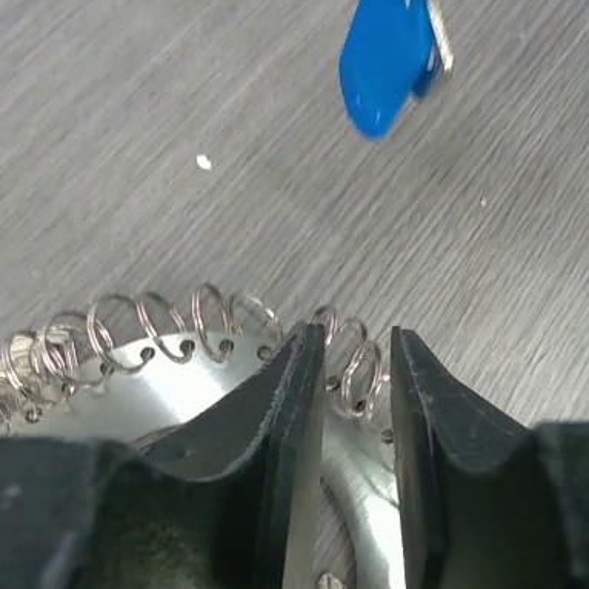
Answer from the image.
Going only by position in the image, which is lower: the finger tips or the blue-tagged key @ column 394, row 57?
the finger tips
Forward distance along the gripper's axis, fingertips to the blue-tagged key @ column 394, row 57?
1.7 centimetres
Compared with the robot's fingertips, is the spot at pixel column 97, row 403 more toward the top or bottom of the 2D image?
bottom
